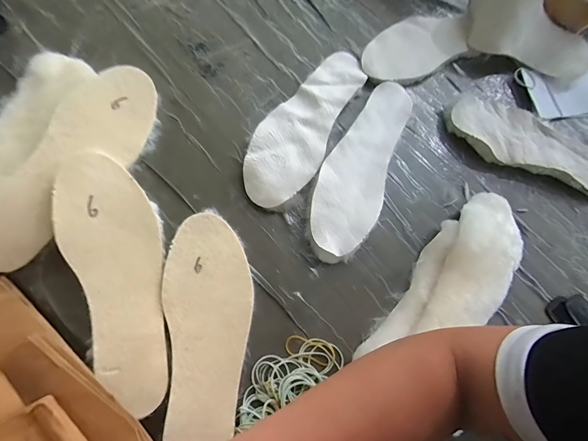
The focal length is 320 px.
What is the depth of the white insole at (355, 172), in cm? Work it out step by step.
Edge pixels: (384, 82), (328, 263)
Real size ≈ 25.4 cm
Apparent size = sqrt((384 - 328)^2 + (263 - 82)^2) = 189 px
Depth = focal length * real size / apparent size = 320 * 25.4 / 189 = 43.0 cm
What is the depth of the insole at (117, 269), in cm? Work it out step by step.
Edge pixels: (82, 153), (157, 408)
Real size ≈ 28.0 cm
Apparent size = sqrt((157 - 82)^2 + (408 - 153)^2) = 266 px
Depth = focal length * real size / apparent size = 320 * 28.0 / 266 = 33.7 cm
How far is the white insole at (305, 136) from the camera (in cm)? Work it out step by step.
Edge pixels: (339, 51), (256, 205)
Real size ≈ 23.8 cm
Apparent size = sqrt((339 - 256)^2 + (205 - 51)^2) = 175 px
Depth = focal length * real size / apparent size = 320 * 23.8 / 175 = 43.5 cm
